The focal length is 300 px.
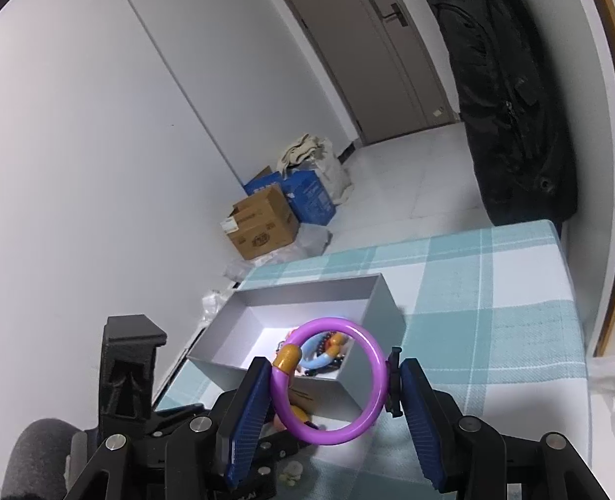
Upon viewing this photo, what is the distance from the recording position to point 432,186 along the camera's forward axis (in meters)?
1.374

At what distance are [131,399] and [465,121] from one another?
486 mm

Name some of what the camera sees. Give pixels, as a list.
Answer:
- purple bangle (369,416)

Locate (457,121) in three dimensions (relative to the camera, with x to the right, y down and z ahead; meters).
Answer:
(1.145, -1.056, 2.047)

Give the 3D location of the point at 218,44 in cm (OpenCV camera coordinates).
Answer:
(-55.0, -122.6, 144.6)

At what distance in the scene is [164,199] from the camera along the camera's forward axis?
3.800 feet

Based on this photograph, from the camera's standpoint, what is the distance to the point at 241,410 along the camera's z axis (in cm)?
7.9

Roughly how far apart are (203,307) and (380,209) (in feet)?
3.046

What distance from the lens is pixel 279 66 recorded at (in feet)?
6.168

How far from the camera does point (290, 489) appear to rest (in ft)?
0.553

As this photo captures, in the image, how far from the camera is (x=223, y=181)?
141.6 cm

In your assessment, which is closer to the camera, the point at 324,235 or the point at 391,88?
the point at 324,235

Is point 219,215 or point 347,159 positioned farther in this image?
point 347,159

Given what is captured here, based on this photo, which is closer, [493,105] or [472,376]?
[472,376]

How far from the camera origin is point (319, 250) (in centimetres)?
131.5

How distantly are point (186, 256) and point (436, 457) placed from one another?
1.271 m

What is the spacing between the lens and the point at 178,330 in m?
1.121

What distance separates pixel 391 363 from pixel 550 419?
124 millimetres
